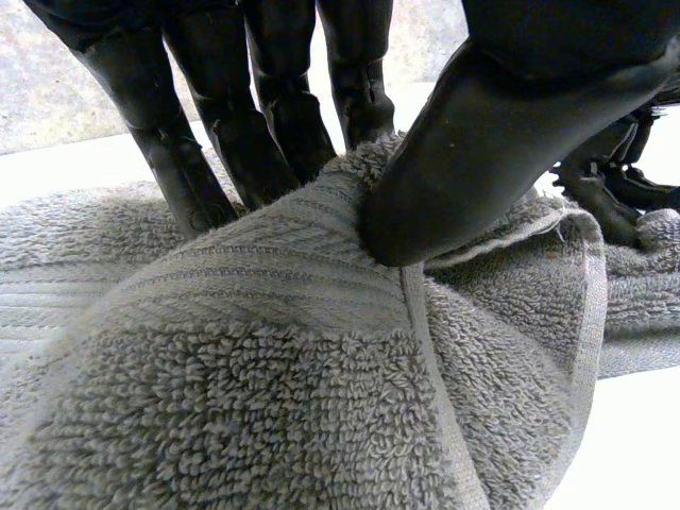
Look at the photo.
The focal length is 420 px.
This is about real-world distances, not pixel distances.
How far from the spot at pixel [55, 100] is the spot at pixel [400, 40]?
approx. 26.2 inches
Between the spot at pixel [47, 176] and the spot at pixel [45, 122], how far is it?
approx. 6.8 inches
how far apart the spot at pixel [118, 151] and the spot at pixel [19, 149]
approx. 6.2 inches
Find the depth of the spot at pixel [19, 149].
approx. 23.5 inches
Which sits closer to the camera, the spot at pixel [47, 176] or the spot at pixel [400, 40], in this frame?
the spot at pixel [47, 176]
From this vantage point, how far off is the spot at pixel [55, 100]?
approx. 23.6 inches
